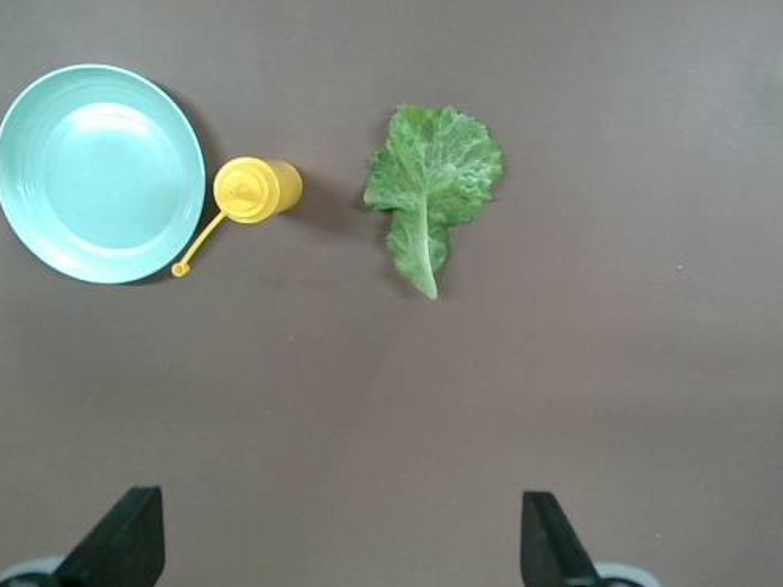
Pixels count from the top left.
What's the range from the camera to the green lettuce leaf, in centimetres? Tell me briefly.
Close to 55.5 cm.
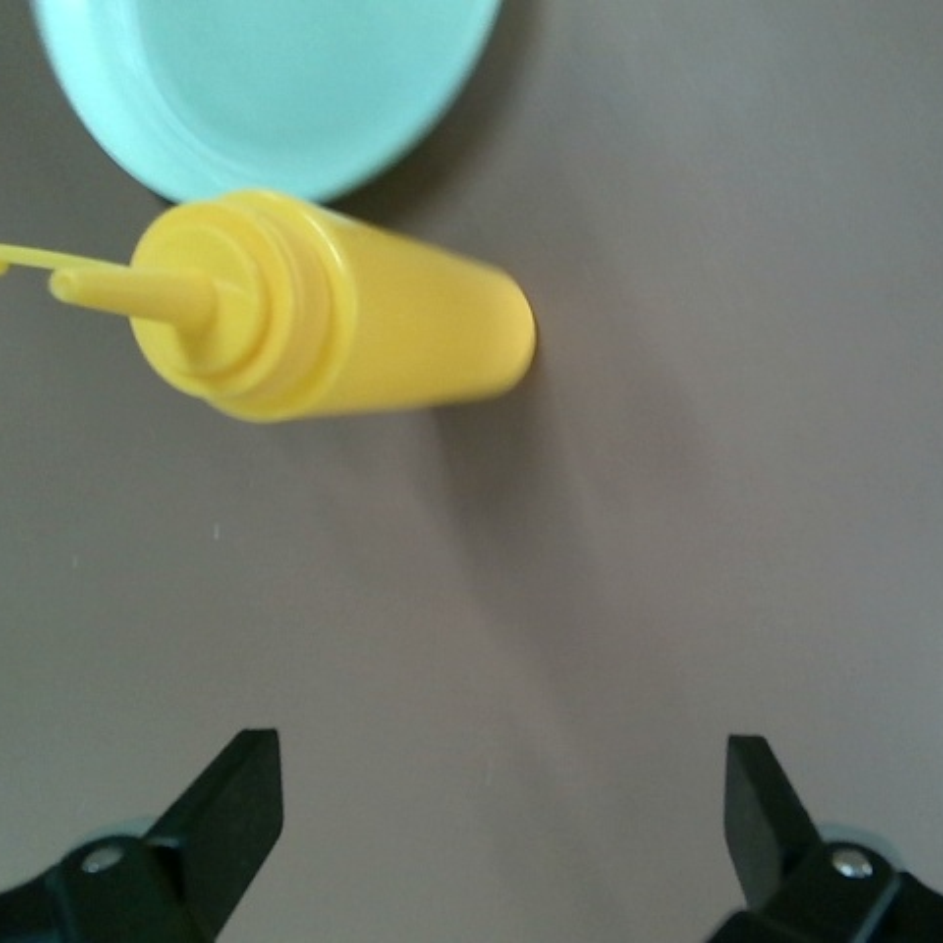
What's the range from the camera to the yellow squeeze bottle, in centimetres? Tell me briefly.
Close to 14.3 cm.
